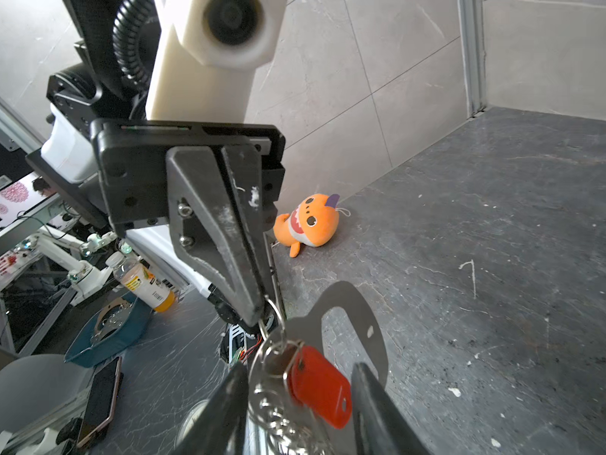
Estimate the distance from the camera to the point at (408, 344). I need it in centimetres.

37.3 centimeters

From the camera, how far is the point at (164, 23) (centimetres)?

9.4 centimeters

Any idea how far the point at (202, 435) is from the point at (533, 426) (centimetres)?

35.9 centimeters

